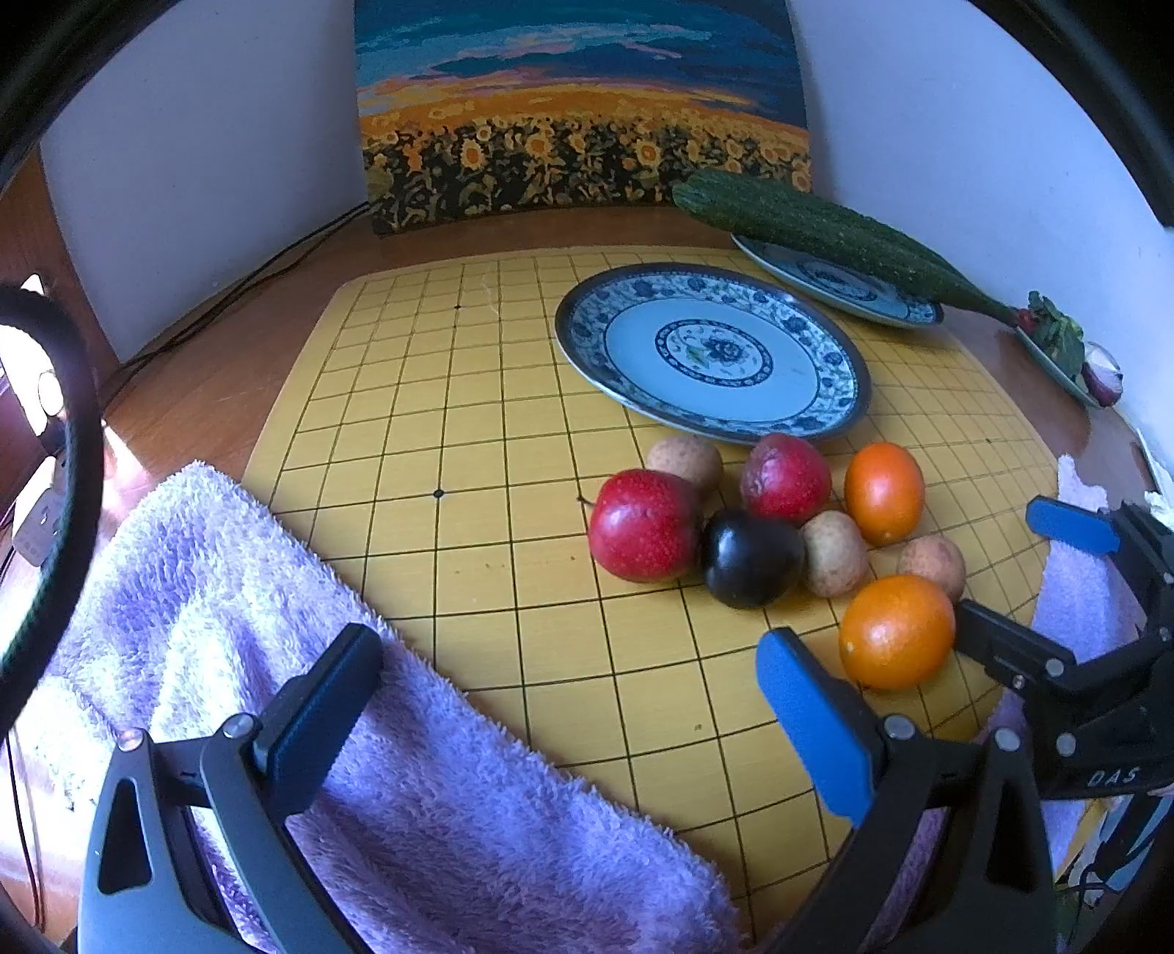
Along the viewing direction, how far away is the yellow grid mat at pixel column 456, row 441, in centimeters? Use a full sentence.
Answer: From the lens, the yellow grid mat at pixel column 456, row 441 is about 16.4 centimeters away.
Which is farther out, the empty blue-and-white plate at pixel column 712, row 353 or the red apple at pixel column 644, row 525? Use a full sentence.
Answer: Out of the empty blue-and-white plate at pixel column 712, row 353 and the red apple at pixel column 644, row 525, the one further from the camera is the empty blue-and-white plate.
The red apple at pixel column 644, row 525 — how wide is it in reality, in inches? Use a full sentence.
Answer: The real width of the red apple at pixel column 644, row 525 is roughly 1.1 inches.
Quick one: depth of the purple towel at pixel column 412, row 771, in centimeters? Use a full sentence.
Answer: The distance from the camera to the purple towel at pixel column 412, row 771 is 8.7 centimeters.
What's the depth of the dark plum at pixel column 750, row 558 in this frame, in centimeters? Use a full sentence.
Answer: The dark plum at pixel column 750, row 558 lies at roughly 10.7 centimeters from the camera.
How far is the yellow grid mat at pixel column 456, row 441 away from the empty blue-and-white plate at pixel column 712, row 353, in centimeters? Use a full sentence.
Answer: Measured in 3D, the distance from the yellow grid mat at pixel column 456, row 441 to the empty blue-and-white plate at pixel column 712, row 353 is 12.1 centimeters.
